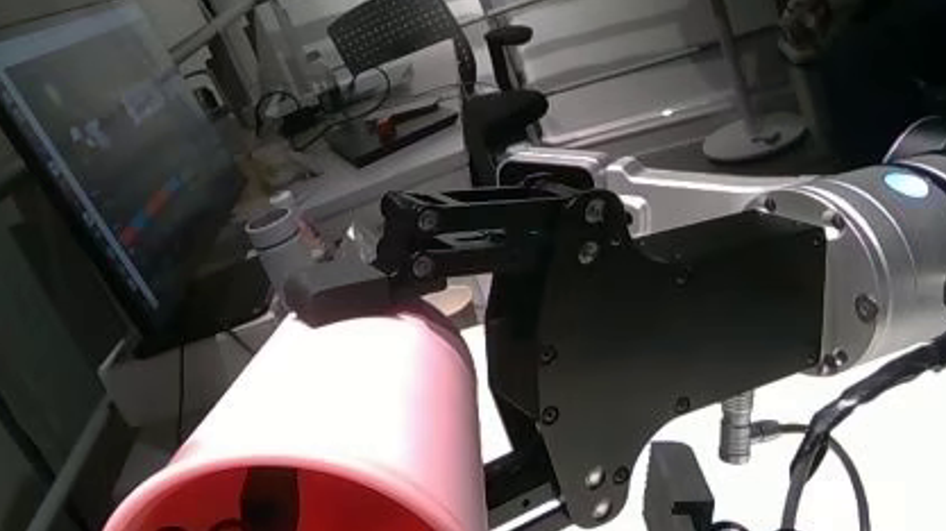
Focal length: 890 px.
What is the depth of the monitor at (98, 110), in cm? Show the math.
True span ≈ 35.8 cm
Edge pixels: (39, 20), (198, 262)
Apparent span = √((198 − 39)² + (262 − 20)²) = 290 px
Depth = focal length × true span / apparent span = 890 × 35.8 / 290 = 109.9 cm
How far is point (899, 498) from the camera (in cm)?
44.7
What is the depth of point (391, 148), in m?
1.73
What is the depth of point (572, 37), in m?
3.26
